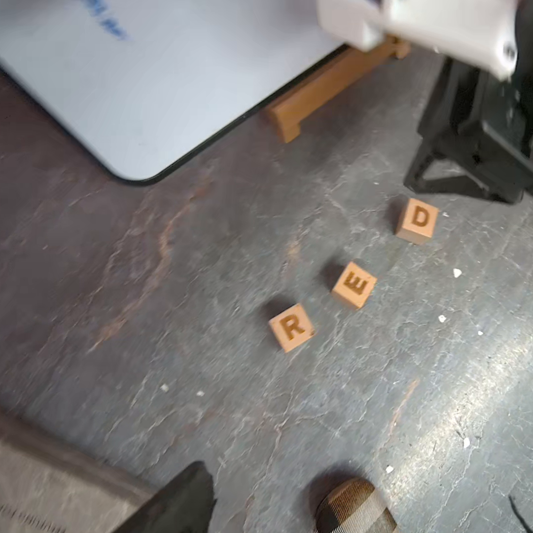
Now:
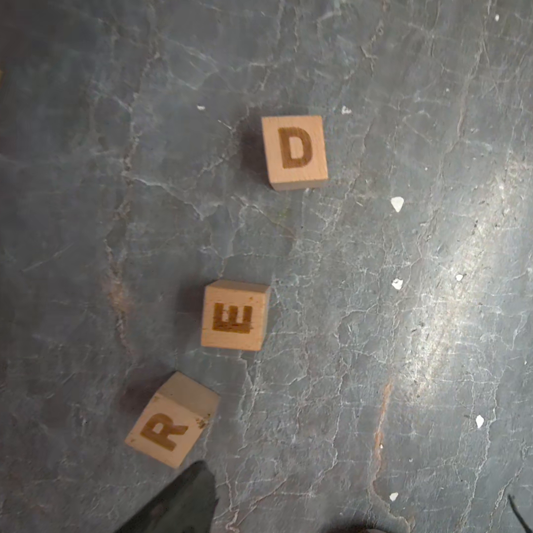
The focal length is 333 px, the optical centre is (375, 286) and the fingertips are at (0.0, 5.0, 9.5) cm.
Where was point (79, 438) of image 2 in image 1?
[229, 317]
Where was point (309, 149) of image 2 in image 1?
[427, 220]
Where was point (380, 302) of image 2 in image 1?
[428, 324]
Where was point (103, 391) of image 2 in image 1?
[256, 296]
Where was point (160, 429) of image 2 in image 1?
[291, 324]
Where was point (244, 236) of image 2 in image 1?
[369, 251]
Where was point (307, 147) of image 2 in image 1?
[426, 219]
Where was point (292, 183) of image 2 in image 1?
[410, 233]
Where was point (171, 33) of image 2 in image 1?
[377, 148]
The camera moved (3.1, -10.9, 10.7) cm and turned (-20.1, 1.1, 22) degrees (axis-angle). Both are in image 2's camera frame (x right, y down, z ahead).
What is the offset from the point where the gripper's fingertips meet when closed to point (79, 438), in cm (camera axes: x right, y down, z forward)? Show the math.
Match in image 1: (229, 317)
Lens distortion: small
With the camera's turn undone = (229, 317) rotated by (20.1, -1.1, -22) degrees = (222, 256)
Parallax in y = 256 - 438 = -182 px
Pixels from centre = 256 - 286 = -30 px
Depth = (focal length × move down - pixels from centre × move ahead) / parallax = (333 × (-10.9) - (-30) × 10.7) / (-182) = (-3629.7 - (-321)) / (-182) = -3308.7 / (-182) = 18.2 cm
Right of the camera ≈ -16.2 cm
Down from the camera ≈ 7.8 cm
From the fingertips = (right, down, depth) - fingertips = (-16.2, 7.8, 18.2) - (0.0, 5.0, 9.5) = (-16.2, 2.8, 8.7) cm
Between the fingers? no
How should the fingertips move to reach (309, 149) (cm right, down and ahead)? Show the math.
Match in image 1: (427, 220)
Lens distortion: small
With the camera's turn undone = (427, 220) rotated by (20.1, -1.1, -22) degrees = (371, 70)
Parallax in y = 70 - 149 = -79 px
Pixels from centre = 70 - 286 = -216 px
Depth = (focal length × move down - pixels from centre × move ahead) / parallax = (333 × (-10.9) - (-216) × 10.7) / (-79) = (-3629.7 - (-2311.2)) / (-79) = -1318.5 / (-79) = 16.7 cm
Right of the camera ≈ -3.3 cm
Down from the camera ≈ -6.5 cm
From the fingertips = (right, down, depth) - fingertips = (-3.3, -6.5, 16.7) - (0.0, 5.0, 9.5) = (-3.3, -11.5, 7.2) cm
Between the fingers? no
